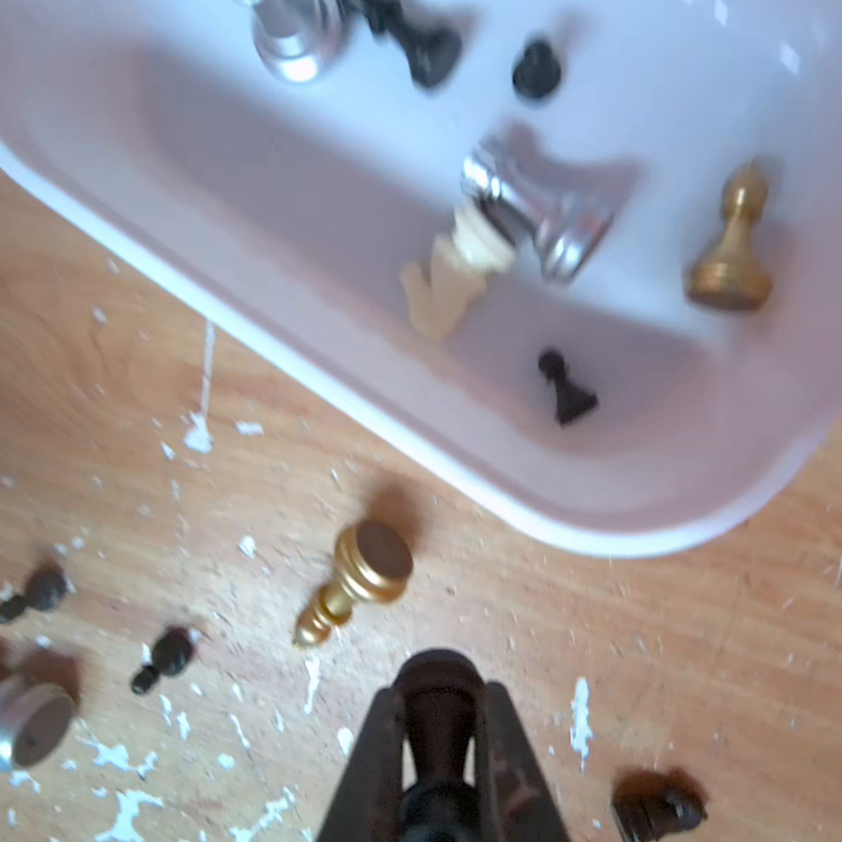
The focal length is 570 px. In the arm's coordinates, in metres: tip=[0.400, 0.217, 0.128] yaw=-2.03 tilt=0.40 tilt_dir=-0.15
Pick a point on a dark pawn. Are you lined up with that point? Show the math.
Dark pawn: pixel (437, 747)
Going straight down, the gripper lands at: (445, 718)
Offset right in the image: about 0.000 m
Offset up in the image: about 0.001 m
Image right, in the arm's axes = (cos(yaw), sin(yaw)) = (cos(-2.03), sin(-2.03)) = (-0.443, -0.896)
Image up, in the arm's axes = (-sin(yaw), cos(yaw)) = (0.896, -0.443)
Move = offset right * image right + offset up * image up = 0.000 * (-0.443, -0.896) + 0.001 * (0.896, -0.443) = (0.001, 0.000) m
Target = tip + move = (0.400, 0.217) + (0.001, 0.000) = (0.401, 0.217) m
Distance to move = sqrt(0.001^2 + 0.000^2) = 0.001 m
Lined up (within 0.02 m)? 0.001 < 0.02, so yes
